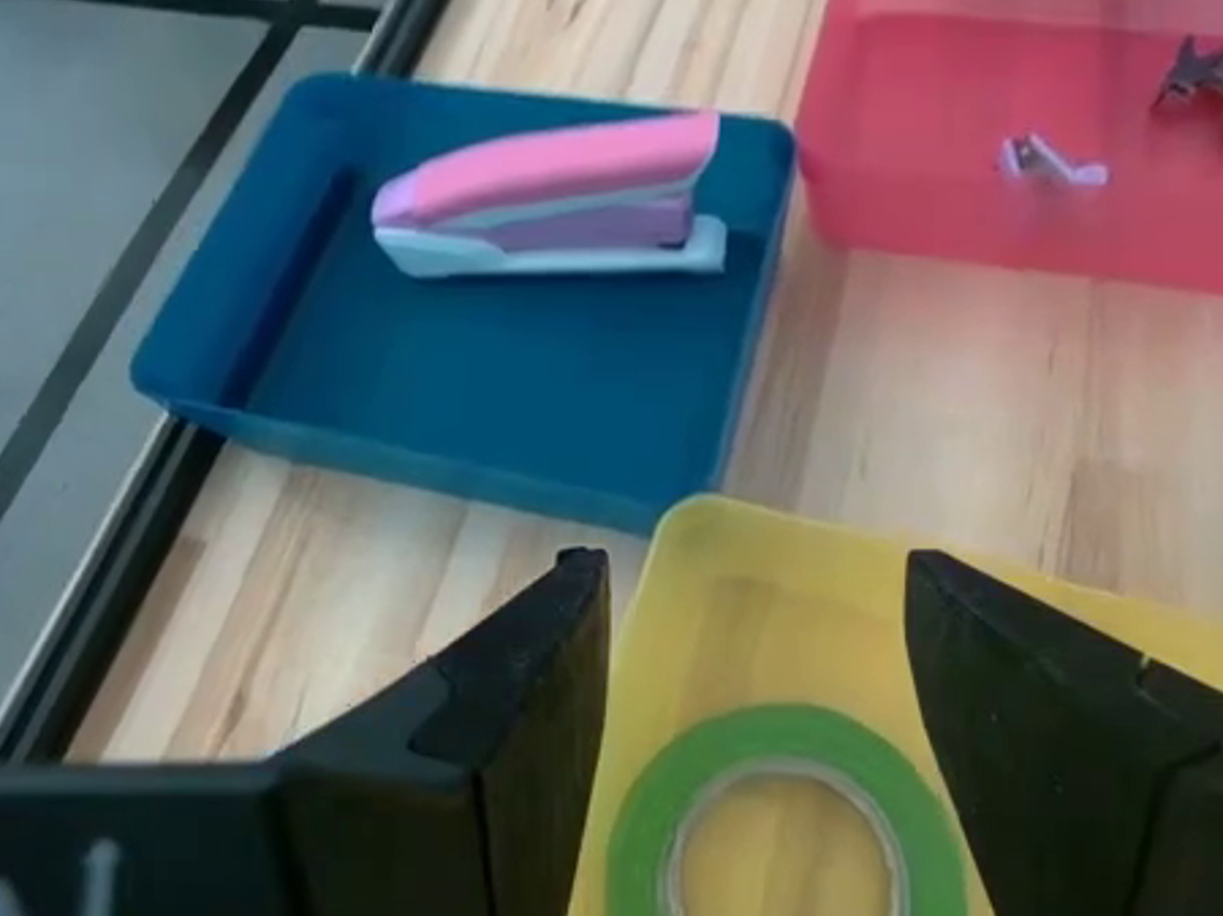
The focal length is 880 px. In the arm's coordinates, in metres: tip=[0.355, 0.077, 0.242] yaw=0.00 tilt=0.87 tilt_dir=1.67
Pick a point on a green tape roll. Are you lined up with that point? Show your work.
Green tape roll: pixel (775, 737)
Spot straight below the gripper: (795, 820)
Offset right in the image ≈ -0.005 m
Offset up in the image ≈ 0.025 m
Image right, in the arm's axes = (cos(yaw), sin(yaw)) = (cos(0.00), sin(0.00)) = (1.000, 0.000)
Image up, in the arm's axes = (-sin(yaw), cos(yaw)) = (0.000, 1.000)
Move = offset right · image right + offset up · image up = -0.005 · (1.000, 0.000) + 0.025 · (0.000, 1.000) = (-0.005, 0.025) m
Target = tip + move = (0.355, 0.077) + (-0.005, 0.025) = (0.350, 0.102) m
Distance to move = √((-0.005)² + 0.025²) = 0.025 m
Lined up (within 0.02 m)? 0.025 ≥ 0.02, so no
